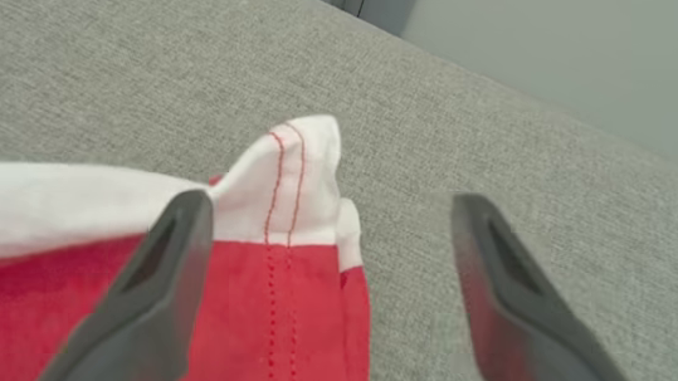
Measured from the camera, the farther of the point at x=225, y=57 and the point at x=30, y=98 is the point at x=225, y=57.
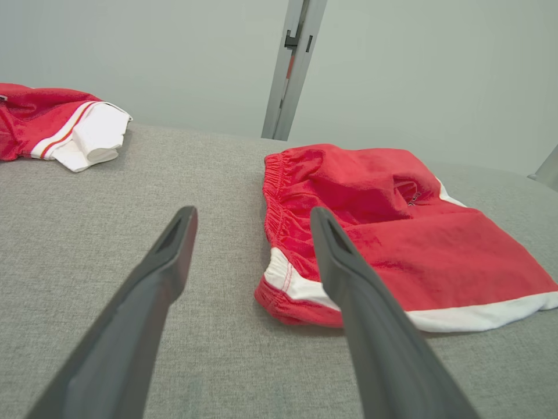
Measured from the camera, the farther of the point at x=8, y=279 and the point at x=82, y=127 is the point at x=82, y=127.
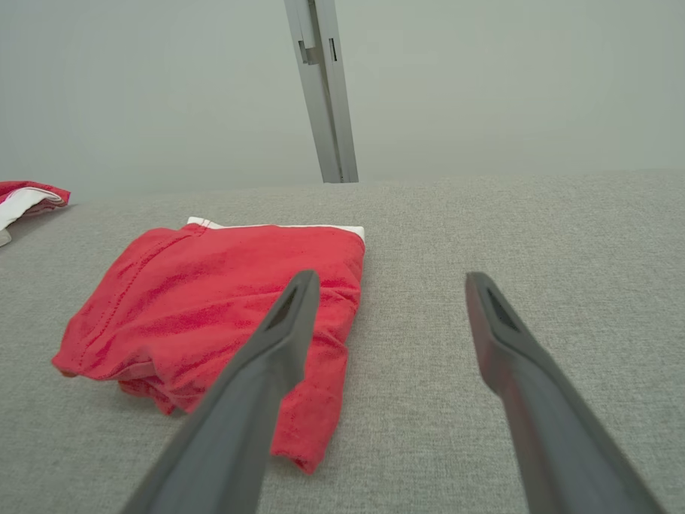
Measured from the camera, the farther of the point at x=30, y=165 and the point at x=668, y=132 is the point at x=30, y=165.
